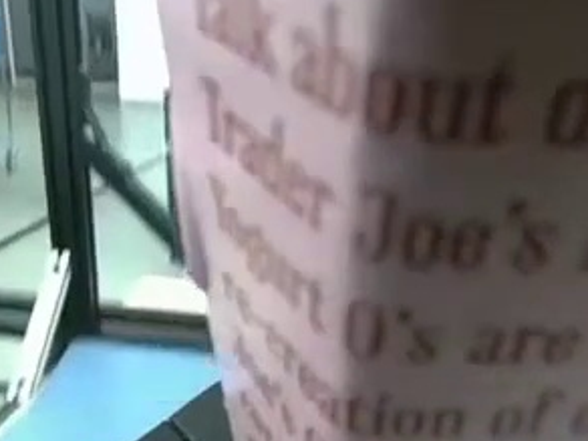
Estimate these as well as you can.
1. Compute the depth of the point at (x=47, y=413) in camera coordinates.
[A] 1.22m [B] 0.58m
[B]
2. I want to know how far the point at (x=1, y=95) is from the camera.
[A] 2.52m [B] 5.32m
[B]
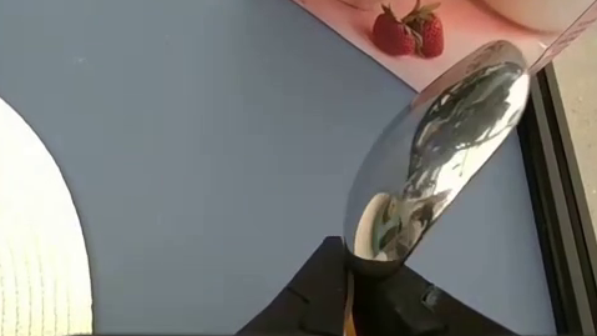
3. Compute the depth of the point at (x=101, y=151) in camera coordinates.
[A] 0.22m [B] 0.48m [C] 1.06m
[A]
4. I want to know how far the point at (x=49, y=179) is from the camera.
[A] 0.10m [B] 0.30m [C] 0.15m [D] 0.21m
[D]
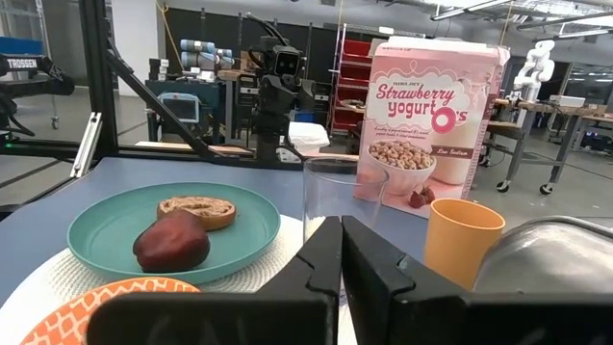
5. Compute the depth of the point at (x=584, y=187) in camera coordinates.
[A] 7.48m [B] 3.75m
[B]
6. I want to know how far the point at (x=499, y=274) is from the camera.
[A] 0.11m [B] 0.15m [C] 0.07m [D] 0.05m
[B]
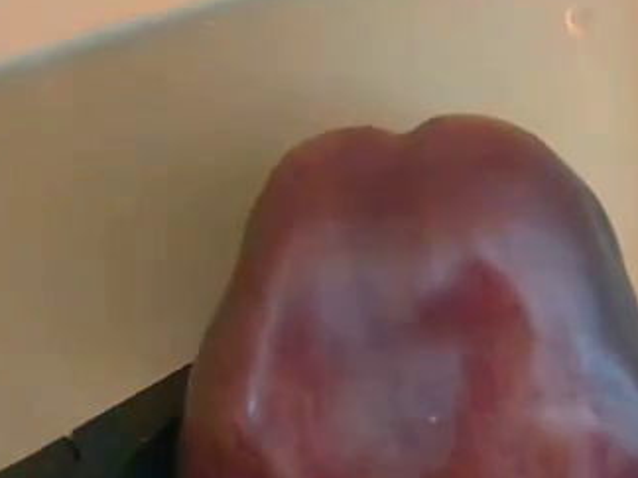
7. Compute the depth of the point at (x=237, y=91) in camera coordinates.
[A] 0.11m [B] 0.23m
[A]
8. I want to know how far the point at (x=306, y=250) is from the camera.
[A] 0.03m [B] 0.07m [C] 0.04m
[B]
